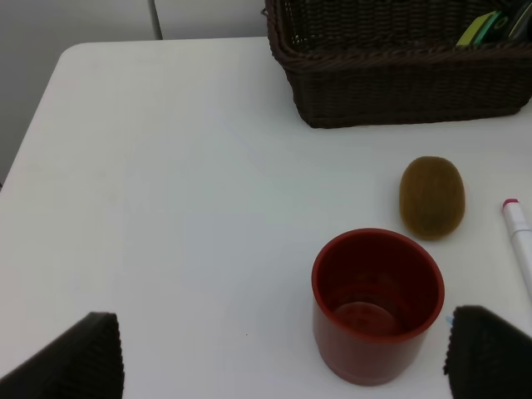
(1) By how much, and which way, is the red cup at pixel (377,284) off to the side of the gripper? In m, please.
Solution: 0.080 metres to the right
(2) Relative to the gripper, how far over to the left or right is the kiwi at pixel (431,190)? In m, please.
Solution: 0.138 metres to the right
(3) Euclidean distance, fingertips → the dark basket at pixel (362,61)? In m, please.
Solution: 0.373 metres
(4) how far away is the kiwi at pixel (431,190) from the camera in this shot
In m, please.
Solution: 0.443 metres
